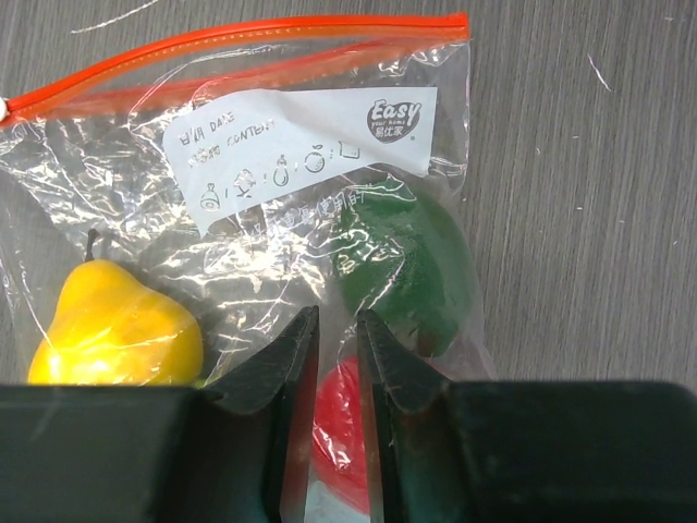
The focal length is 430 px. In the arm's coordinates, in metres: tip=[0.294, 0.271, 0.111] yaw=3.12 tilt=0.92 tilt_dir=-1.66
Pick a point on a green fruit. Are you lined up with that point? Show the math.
Green fruit: pixel (403, 262)
Where the gripper would land if lowered vertically: (323, 303)
Gap right in the picture ≈ 0.033 m
Gap up in the picture ≈ 0.022 m
Picture right, in the arm's axes = (cos(yaw), sin(yaw)) = (cos(3.12), sin(3.12)) = (-1.000, 0.022)
Picture up, in the arm's axes = (-sin(yaw), cos(yaw)) = (-0.022, -1.000)
Move = gap right * picture right + gap up * picture up = 0.033 * (-1.000, 0.022) + 0.022 * (-0.022, -1.000) = (-0.033, -0.021) m
Goal = tip + move = (0.294, 0.271) + (-0.033, -0.021) = (0.261, 0.250) m
Distance to move = sqrt((-0.033)^2 + (-0.021)^2) = 0.039 m
Lined up (within 0.02 m)? 0.039 >= 0.02, so no
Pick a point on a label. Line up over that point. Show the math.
Label: pixel (257, 146)
Where the gripper would land if lowered vertically: (323, 303)
Gap right in the picture ≈ -0.033 m
Gap up in the picture ≈ 0.074 m
Picture right, in the arm's axes = (cos(yaw), sin(yaw)) = (cos(3.12), sin(3.12)) = (-1.000, 0.022)
Picture up, in the arm's axes = (-sin(yaw), cos(yaw)) = (-0.022, -1.000)
Move = gap right * picture right + gap up * picture up = -0.033 * (-1.000, 0.022) + 0.074 * (-0.022, -1.000) = (0.031, -0.075) m
Goal = tip + move = (0.294, 0.271) + (0.031, -0.075) = (0.325, 0.196) m
Distance to move = sqrt(0.031^2 + (-0.075)^2) = 0.081 m
Lined up before the move (within 0.02 m)? 0.081 >= 0.02, so no
